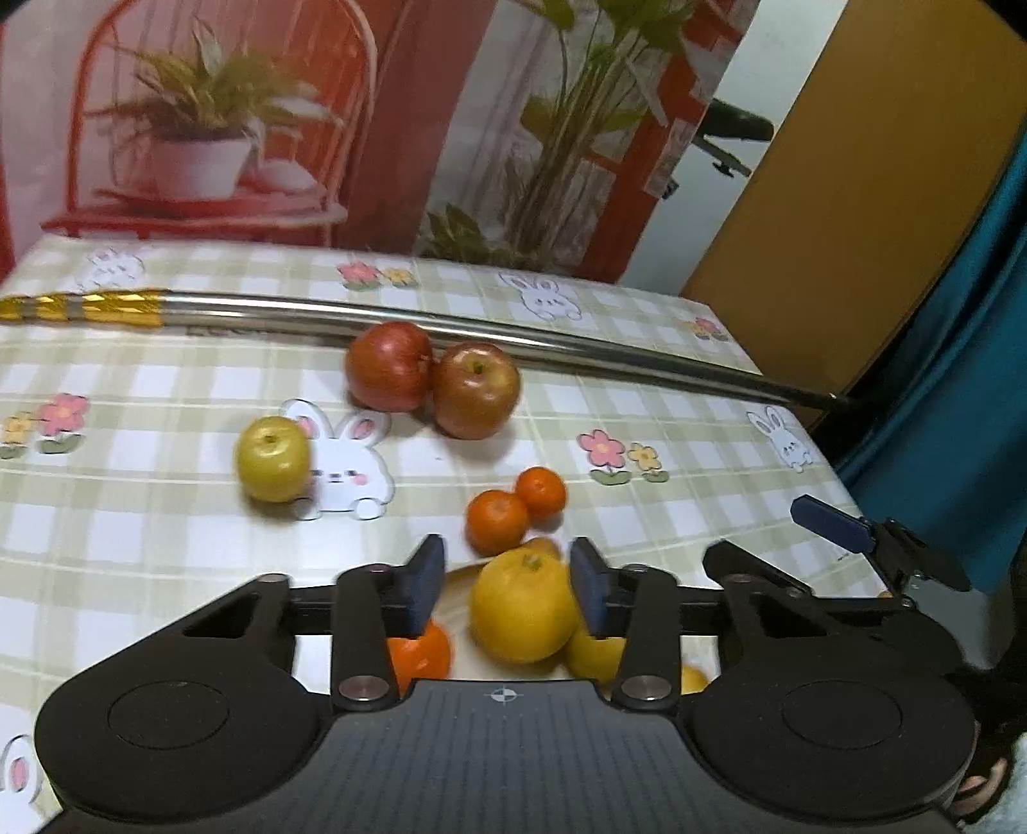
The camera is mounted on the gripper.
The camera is 236 millimeters above the tabletop.
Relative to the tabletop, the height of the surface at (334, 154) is 47 millimeters.
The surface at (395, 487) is 0 millimeters above the tabletop.
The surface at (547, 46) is 262 millimeters above the tabletop.
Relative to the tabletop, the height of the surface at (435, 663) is 35 millimeters.
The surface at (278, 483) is 26 millimeters above the tabletop.
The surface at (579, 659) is 27 millimeters above the tabletop.
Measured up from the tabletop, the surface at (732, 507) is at 0 millimeters.
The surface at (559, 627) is 49 millimeters above the tabletop.
